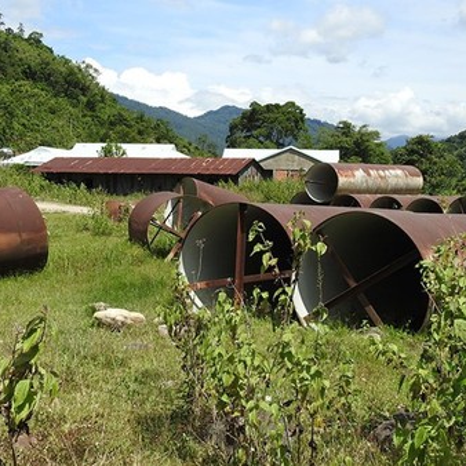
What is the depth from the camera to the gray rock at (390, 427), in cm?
405.1
